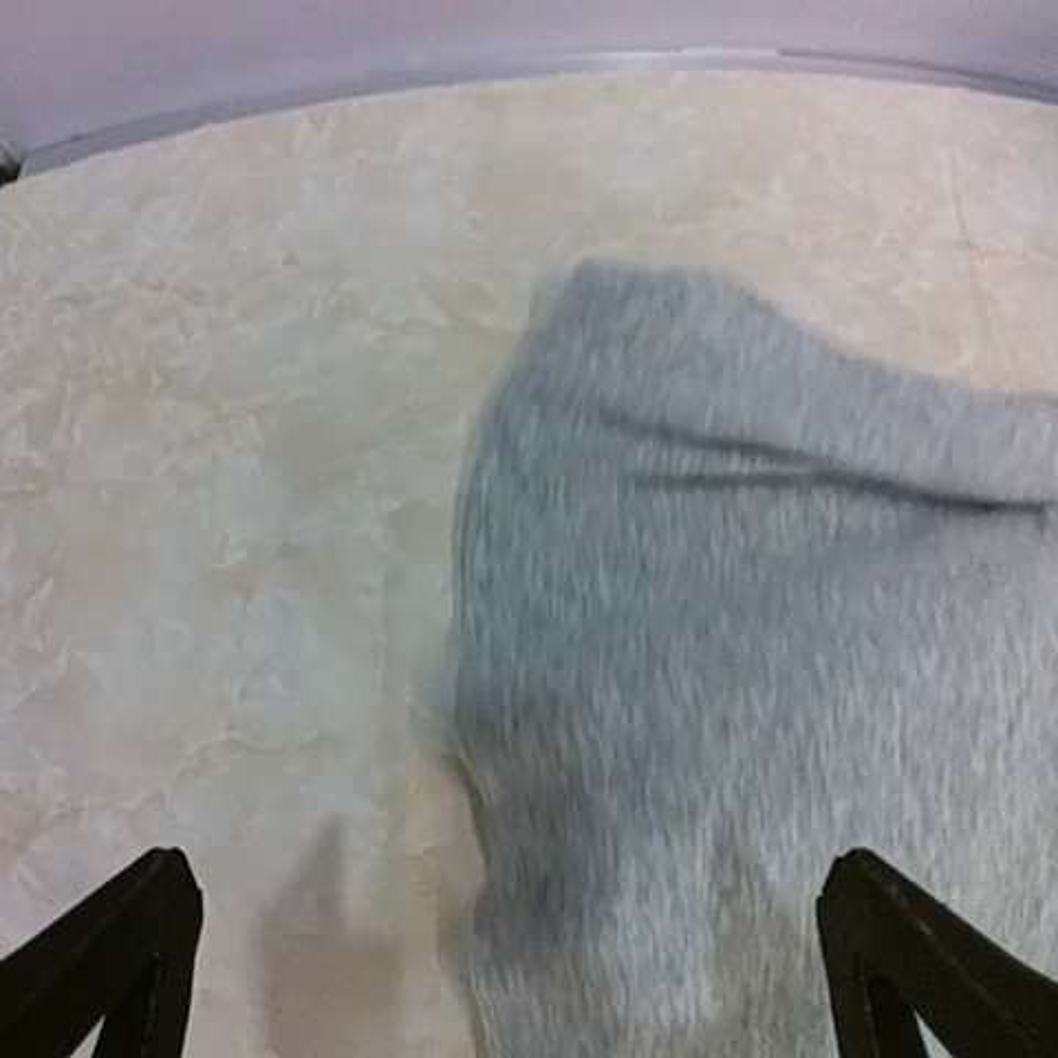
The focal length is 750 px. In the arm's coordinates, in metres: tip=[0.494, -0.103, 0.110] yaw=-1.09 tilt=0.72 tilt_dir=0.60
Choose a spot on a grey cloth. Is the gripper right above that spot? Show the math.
Grey cloth: pixel (803, 605)
Spot straight below the gripper: (550, 819)
Gap right in the image ≈ 0.073 m
Gap up in the image ≈ 0.058 m
Image right, in the arm's axes = (cos(yaw), sin(yaw)) = (cos(-1.09), sin(-1.09)) = (0.462, -0.887)
Image up, in the arm's axes = (-sin(yaw), cos(yaw)) = (0.887, 0.462)
Move = gap right · image right + gap up · image up = 0.073 · (0.462, -0.887) + 0.058 · (0.887, 0.462) = (0.085, -0.038) m
Target = tip + move = (0.494, -0.103) + (0.085, -0.038) = (0.579, -0.141) m
Length of the move = √(0.085² + (-0.038)²) = 0.093 m
Lined up (within 0.02 m)? 0.093 ≥ 0.02, so no
